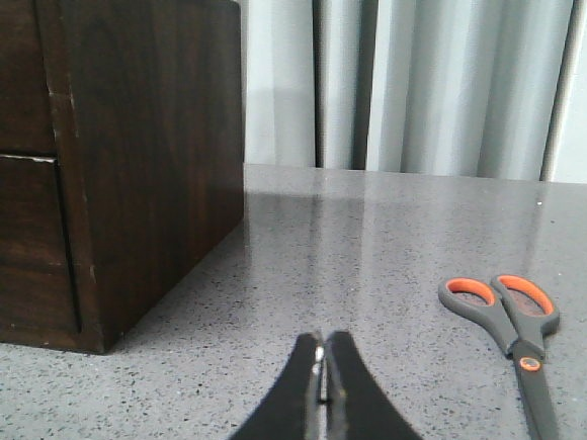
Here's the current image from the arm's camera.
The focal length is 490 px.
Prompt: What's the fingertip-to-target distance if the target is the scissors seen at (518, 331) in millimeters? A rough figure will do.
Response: 232

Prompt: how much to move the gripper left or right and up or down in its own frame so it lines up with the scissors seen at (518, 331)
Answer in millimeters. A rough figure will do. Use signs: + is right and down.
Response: [122, 98]

